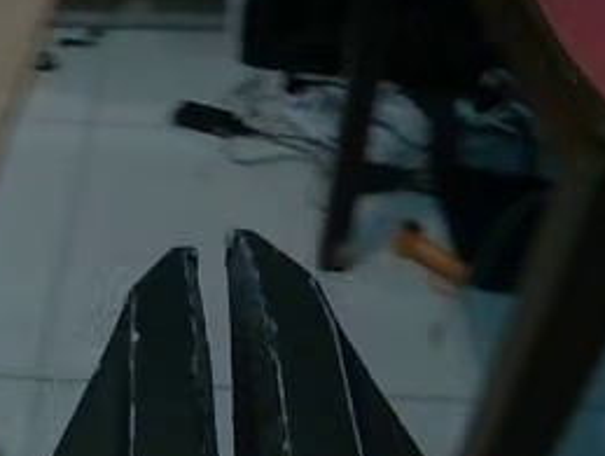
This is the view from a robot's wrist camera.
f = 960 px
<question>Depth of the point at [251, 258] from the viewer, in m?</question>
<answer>roughly 0.098m</answer>
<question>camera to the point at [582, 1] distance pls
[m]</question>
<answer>roughly 0.245m</answer>
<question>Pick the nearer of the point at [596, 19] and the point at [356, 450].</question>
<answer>the point at [356, 450]</answer>
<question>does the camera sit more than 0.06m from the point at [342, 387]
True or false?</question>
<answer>true</answer>
